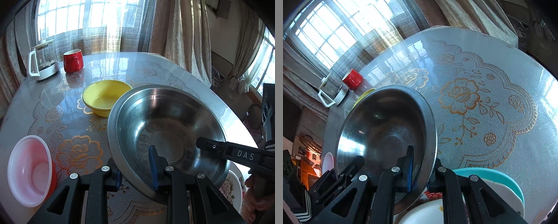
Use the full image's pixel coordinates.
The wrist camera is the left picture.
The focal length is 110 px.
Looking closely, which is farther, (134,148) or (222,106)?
(222,106)

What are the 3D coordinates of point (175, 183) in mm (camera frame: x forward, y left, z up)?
(60, -27, -44)

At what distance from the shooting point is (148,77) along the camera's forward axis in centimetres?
38.8

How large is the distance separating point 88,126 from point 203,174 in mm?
211

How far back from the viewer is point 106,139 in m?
0.193

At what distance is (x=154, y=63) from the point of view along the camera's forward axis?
53.0 cm

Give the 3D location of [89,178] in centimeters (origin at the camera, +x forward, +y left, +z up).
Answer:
(6.9, 3.8, -4.6)

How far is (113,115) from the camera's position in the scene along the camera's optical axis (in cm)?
10.9

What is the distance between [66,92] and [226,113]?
62.0 cm

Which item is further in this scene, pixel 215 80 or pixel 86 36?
pixel 215 80

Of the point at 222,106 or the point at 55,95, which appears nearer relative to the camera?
the point at 55,95

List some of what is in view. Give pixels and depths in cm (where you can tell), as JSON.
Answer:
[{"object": "red mug", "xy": [73, 59], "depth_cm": 30.3}, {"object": "yellow bowl", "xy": [106, 98], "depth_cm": 26.3}, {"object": "round table", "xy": [72, 131], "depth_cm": 19.1}, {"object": "glass kettle", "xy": [42, 64]}, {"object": "large steel bowl", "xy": [164, 131], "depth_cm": 17.0}, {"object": "floral plate", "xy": [232, 188]}]

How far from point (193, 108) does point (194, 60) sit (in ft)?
3.513

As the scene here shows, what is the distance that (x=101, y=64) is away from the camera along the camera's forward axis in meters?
0.421

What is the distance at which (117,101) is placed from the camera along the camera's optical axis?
0.124 meters

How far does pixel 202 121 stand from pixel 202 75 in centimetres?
130.7

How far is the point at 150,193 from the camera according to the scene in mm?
65

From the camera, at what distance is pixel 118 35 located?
698 mm
